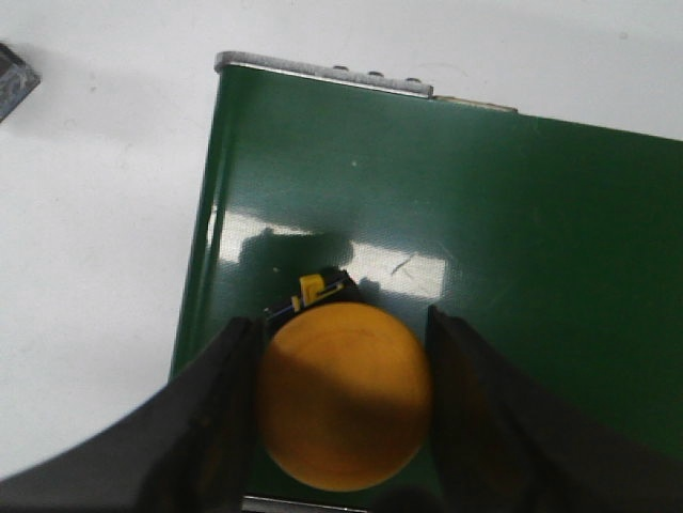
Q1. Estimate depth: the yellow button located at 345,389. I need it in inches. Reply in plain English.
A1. In camera coordinates, the yellow button located at 345,389 has a depth of 4.4 in.

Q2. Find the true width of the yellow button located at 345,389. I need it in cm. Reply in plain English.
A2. The breadth of the yellow button located at 345,389 is about 3.8 cm.

